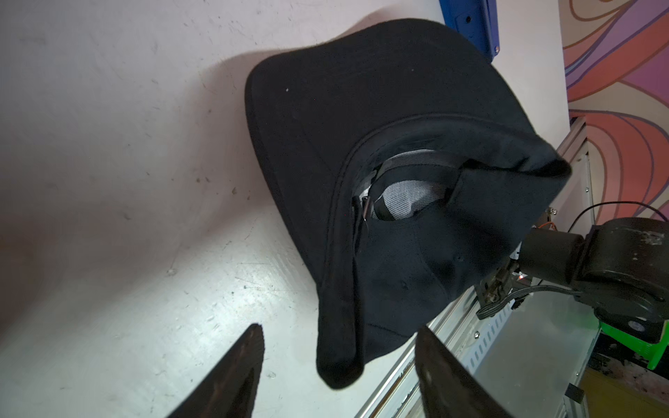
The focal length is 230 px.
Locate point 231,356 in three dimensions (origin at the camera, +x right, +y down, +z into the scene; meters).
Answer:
(-0.036, 0.048, 0.080)

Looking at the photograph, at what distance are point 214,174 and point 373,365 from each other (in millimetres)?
211

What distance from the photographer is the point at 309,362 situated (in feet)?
0.612

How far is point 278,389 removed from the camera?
0.575 ft

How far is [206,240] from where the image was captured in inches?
5.61

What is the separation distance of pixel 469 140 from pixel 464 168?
0.020 metres

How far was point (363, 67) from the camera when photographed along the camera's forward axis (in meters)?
0.148

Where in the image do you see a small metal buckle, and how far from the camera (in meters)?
(366, 206), 0.152 meters

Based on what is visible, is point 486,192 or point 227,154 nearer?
point 227,154

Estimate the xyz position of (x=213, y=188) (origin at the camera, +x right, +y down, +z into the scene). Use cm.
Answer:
(-7.5, -1.0, 14.2)

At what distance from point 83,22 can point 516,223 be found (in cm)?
27.7

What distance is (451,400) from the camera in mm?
60

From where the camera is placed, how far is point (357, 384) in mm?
214

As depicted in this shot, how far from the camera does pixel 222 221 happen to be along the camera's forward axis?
0.146 meters

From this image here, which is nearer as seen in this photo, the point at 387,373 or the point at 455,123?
the point at 455,123

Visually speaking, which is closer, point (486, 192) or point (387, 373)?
point (486, 192)

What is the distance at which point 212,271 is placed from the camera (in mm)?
146

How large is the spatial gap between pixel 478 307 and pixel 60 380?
14.83 inches
